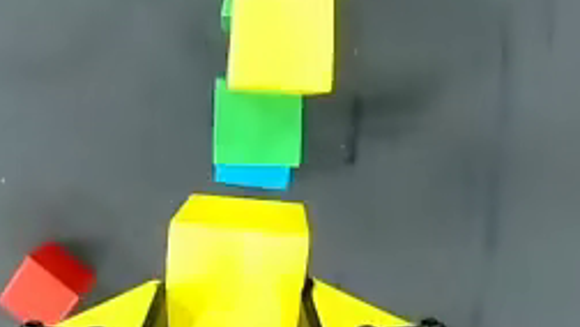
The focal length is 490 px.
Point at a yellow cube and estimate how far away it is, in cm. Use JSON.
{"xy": [284, 28], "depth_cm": 13.7}
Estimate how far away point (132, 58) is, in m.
0.223
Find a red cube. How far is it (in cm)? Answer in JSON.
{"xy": [47, 282], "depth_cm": 18.9}
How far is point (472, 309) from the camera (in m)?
0.228
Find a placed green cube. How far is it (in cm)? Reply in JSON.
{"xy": [258, 125], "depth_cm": 16.6}
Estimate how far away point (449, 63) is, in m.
0.230
